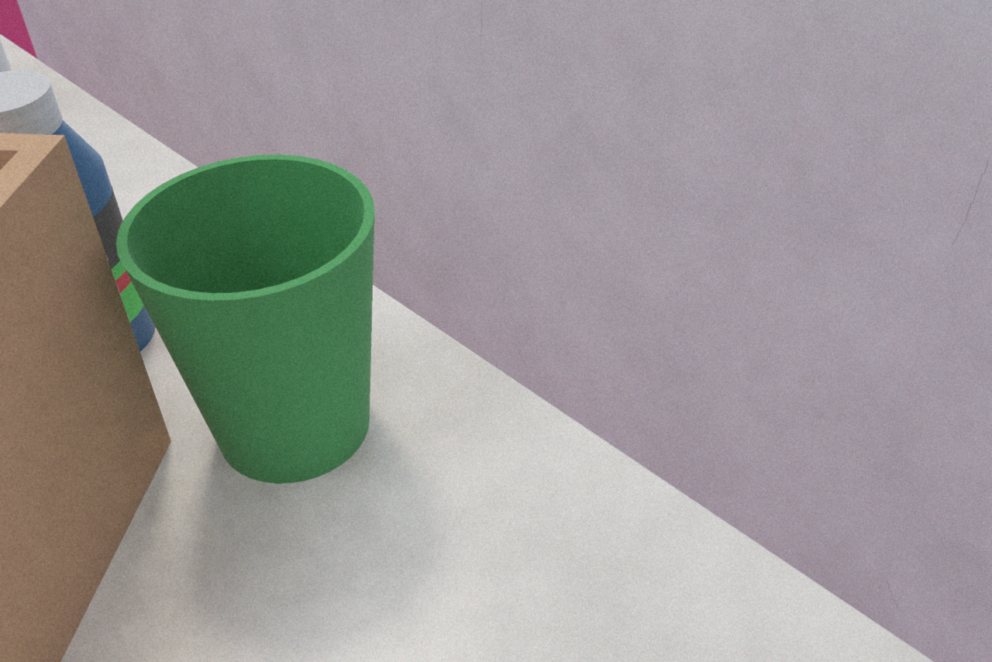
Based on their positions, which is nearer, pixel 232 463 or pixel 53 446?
pixel 53 446

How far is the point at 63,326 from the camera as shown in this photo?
0.901 ft

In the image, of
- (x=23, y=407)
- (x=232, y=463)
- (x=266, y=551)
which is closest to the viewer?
(x=23, y=407)

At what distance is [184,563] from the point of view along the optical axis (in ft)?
1.011

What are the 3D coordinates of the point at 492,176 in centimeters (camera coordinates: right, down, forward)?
(-0.2, -10.8, 69.8)

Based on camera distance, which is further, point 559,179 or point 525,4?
point 559,179

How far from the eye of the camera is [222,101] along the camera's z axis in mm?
952

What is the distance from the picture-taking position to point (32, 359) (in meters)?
0.261

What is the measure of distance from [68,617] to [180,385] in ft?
0.339

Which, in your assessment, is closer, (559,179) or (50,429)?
(50,429)

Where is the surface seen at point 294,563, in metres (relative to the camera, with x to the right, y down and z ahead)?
(-0.062, 0.071, 0.307)

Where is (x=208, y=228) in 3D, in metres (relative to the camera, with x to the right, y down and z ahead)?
(-0.093, -0.033, 0.325)

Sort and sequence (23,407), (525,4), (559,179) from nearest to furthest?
(23,407)
(525,4)
(559,179)

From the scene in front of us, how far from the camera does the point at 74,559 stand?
0.288 metres

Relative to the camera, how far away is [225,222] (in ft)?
1.076

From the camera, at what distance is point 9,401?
0.252 meters

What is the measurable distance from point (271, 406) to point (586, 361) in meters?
0.443

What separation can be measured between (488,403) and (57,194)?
0.519ft

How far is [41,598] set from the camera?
272 millimetres

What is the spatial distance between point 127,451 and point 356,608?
0.090 m

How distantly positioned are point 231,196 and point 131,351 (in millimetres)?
59

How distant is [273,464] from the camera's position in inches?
12.73

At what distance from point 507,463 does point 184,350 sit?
4.39 inches
